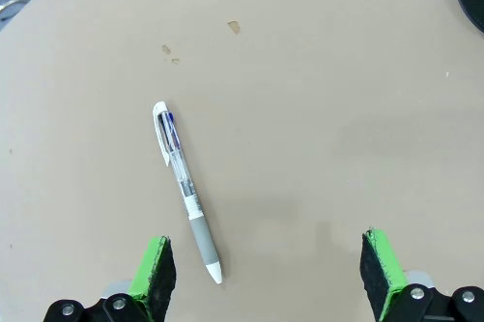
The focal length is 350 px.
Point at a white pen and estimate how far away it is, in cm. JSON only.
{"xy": [186, 190], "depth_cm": 24.6}
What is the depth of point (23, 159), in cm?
27.9
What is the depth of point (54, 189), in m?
0.270
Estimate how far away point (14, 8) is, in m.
1.336
